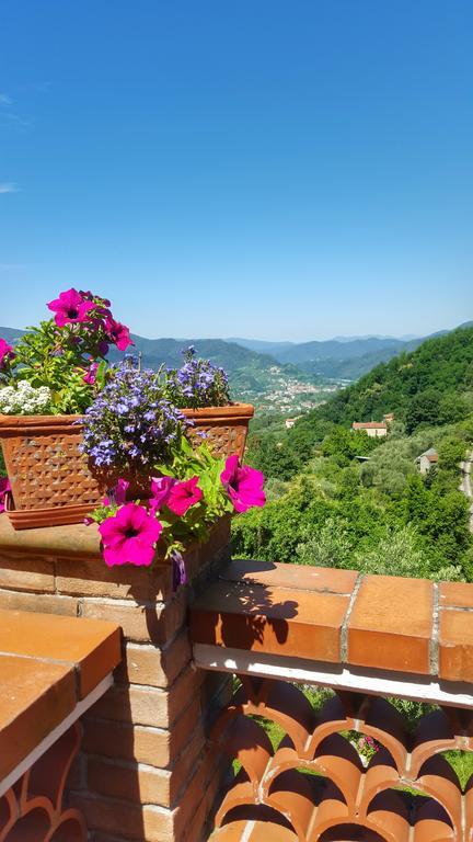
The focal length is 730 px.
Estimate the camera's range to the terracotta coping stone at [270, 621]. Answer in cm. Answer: ~122.3 cm.
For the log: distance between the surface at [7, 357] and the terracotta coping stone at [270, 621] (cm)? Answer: ~72.5 cm.
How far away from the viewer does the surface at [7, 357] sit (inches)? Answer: ~56.9 in.
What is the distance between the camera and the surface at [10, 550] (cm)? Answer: ~128.6 cm.
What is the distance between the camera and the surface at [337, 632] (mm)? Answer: ~1174 mm.
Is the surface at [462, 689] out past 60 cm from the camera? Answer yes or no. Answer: Yes.
